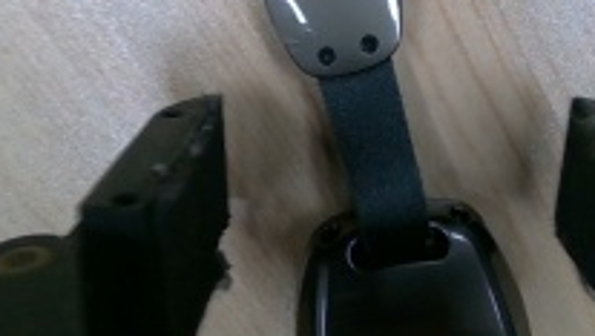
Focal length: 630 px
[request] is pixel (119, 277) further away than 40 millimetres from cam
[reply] yes
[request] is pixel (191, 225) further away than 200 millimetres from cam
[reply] no
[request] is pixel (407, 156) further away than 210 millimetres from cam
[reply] no
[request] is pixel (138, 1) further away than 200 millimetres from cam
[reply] no
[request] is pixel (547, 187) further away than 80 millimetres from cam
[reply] yes
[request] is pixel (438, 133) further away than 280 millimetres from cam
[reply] no
